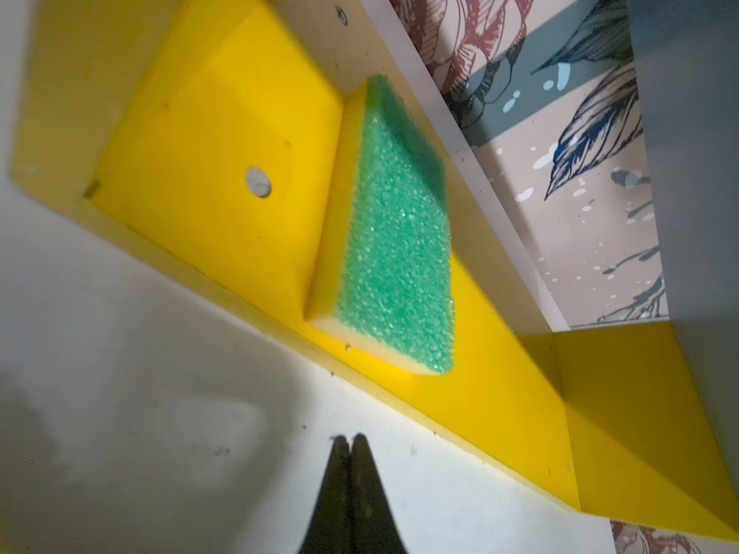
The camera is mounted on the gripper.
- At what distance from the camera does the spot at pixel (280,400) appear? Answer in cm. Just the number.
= 10.5
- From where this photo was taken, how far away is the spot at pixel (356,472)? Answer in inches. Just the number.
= 3.1
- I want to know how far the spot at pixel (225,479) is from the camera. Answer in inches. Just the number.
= 3.4
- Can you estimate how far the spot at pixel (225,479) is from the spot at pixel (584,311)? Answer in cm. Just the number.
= 80.0
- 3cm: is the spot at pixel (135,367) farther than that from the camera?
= Yes.
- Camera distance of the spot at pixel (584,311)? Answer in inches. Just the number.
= 27.9
